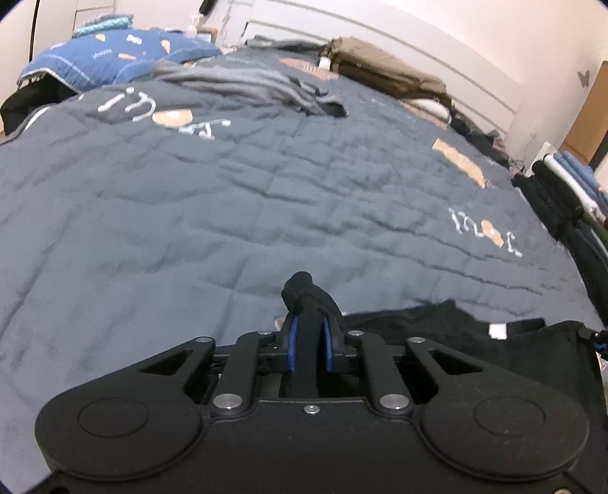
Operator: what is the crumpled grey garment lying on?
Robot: it's lying on the quilted bed cover.
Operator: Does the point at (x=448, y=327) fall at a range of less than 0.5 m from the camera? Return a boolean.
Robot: true
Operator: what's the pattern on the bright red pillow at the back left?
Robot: the pillow is blue, not red, with small white and tan shapes.
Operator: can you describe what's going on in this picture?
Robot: a black gripper is in front of a bed, with bunched-up black fabric at its jaws. the bed has a quilted grey cover with pale lettering and tan shapes on it. there are clothes lying around the edges and a blue patterned pillow at the far left.
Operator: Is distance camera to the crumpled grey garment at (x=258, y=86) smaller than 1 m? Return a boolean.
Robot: true
